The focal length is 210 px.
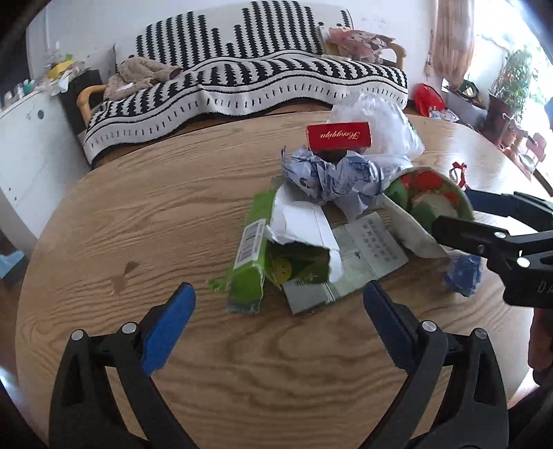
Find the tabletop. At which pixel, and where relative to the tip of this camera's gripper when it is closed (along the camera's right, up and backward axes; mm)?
(138, 213), offset (-170, 48, -91)

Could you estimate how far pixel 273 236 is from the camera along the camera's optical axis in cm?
11.3

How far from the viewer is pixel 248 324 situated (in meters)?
0.141

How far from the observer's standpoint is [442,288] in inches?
5.55

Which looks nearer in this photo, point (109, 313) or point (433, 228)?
point (433, 228)

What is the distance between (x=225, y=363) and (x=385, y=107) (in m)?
0.286

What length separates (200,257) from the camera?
0.179m

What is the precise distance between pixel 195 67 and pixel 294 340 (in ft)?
4.400

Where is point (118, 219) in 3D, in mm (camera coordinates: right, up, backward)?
(-205, 6, -219)

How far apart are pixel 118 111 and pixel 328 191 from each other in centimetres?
94.9

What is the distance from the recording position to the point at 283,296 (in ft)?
0.505

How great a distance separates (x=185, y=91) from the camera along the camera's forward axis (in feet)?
2.145

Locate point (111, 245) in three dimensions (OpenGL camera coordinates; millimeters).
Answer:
(-193, -25, -192)

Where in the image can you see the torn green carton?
(273, 251)

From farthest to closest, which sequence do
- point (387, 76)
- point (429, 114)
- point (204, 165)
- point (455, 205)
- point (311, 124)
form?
point (429, 114), point (387, 76), point (311, 124), point (204, 165), point (455, 205)

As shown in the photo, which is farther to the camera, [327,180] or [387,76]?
[387,76]

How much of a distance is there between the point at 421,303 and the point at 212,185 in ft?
0.814

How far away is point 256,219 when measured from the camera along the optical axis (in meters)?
0.142

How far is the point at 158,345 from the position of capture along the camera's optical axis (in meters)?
0.065
